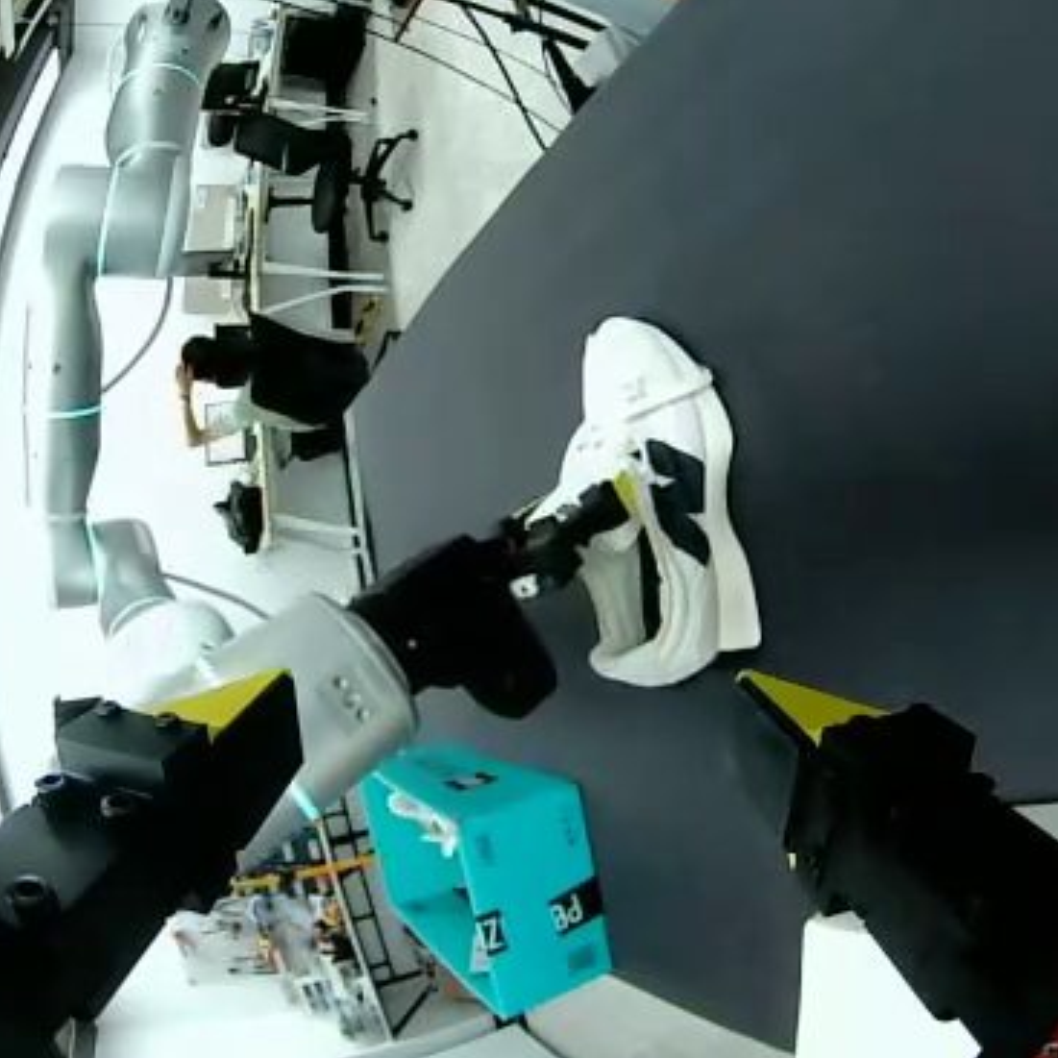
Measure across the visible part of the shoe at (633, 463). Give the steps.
Actual span ≈ 28.9 cm
Endpoints: (613, 322), (665, 684)
Span in pixels = √((665 − 613)² + (684 − 322)²) = 366 px
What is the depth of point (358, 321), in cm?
366.1
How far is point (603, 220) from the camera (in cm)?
55.2
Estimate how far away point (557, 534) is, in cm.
35.3
